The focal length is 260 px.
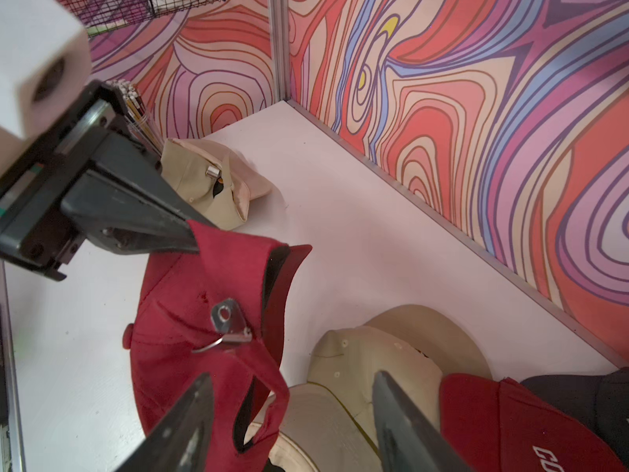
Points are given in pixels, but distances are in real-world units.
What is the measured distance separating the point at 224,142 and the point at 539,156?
1.984 ft

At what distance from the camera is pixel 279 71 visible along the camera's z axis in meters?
0.719

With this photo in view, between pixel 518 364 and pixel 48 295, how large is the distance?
75.5 cm

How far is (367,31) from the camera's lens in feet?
1.658

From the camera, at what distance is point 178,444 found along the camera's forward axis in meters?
0.062

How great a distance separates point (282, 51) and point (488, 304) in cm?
70.7

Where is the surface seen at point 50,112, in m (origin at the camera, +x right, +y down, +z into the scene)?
(-0.089, -0.039, 0.082)

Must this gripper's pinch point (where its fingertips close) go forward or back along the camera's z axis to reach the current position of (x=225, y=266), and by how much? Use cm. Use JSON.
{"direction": "forward", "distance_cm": 3.9}

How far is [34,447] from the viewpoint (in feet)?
1.031

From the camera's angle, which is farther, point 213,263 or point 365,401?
point 365,401

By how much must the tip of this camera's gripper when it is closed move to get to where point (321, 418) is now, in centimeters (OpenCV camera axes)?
(1.3, 15.6, 22.8)

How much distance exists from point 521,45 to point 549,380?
41.6 centimetres

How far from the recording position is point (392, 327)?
0.411m

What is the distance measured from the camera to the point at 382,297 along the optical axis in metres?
0.449

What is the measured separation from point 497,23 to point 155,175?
462 mm

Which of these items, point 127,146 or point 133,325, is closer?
point 127,146

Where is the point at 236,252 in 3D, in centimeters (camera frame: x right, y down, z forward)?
(-4.2, 0.8, 13.6)

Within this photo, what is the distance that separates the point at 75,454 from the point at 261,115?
27.78 inches

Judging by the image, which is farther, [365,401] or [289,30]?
[289,30]

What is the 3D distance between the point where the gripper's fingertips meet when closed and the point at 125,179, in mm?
130

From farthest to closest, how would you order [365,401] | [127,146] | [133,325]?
[365,401], [133,325], [127,146]

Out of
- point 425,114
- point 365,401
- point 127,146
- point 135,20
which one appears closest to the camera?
point 127,146

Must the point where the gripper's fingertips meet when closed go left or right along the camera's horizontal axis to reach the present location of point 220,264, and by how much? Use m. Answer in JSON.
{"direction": "left", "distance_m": 0.043}

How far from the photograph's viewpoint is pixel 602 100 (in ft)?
1.097

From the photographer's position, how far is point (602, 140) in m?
0.350

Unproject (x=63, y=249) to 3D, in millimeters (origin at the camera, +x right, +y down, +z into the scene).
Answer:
(-149, 8, 145)

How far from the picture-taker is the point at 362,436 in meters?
0.332
